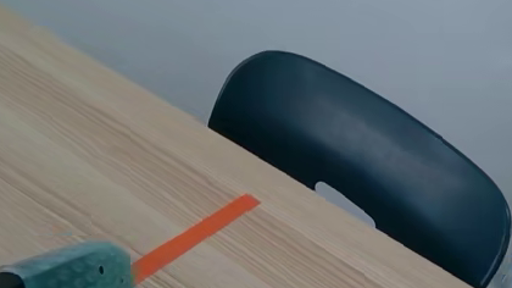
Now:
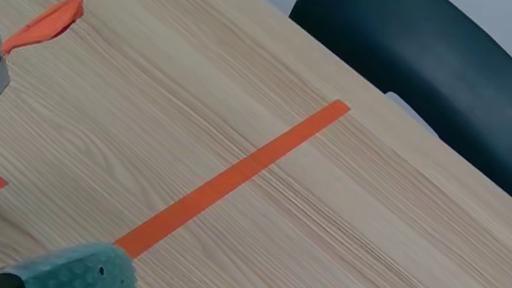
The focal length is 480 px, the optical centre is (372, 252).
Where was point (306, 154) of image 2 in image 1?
[203, 255]
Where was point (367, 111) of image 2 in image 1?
[279, 202]
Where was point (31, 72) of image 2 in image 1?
out of view
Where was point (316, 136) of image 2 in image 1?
[217, 234]
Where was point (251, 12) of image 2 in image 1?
[156, 121]
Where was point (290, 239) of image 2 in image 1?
out of view
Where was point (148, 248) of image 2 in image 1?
out of view
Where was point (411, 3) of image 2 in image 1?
[323, 92]
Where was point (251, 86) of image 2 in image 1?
[146, 191]
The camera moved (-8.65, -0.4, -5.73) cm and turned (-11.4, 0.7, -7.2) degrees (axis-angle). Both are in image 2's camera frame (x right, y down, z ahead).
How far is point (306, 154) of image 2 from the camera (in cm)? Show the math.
Same point in image 1: (203, 255)
Lens distortion: small
Without the rotation = (203, 255) rotated by (11.4, -0.7, 7.2) degrees = (199, 136)
Shift in x = 199 − 306 = -107 px
Pixels from centre = 199 − 372 = -173 px
Depth = (focal length × move right − pixels from centre × move ahead) ÷ shift = (480 × (-8.65) − (-173) × (-5.73)) ÷ (-107) = (-4152 − 991.29) ÷ (-107) = -5143.29 ÷ (-107) = 48.1 cm
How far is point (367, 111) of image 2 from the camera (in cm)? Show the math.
Same point in image 1: (279, 202)
Lens distortion: small
Without the rotation = (279, 202) rotated by (11.4, -0.7, 7.2) degrees = (282, 90)
Shift in x = 282 − 367 = -85 px
Pixels from centre = 282 − 372 = -90 px
Depth = (focal length × move right − pixels from centre × move ahead) ÷ shift = (480 × (-8.65) − (-90) × (-5.73)) ÷ (-85) = (-4152 − 515.7) ÷ (-85) = -4667.7 ÷ (-85) = 54.9 cm
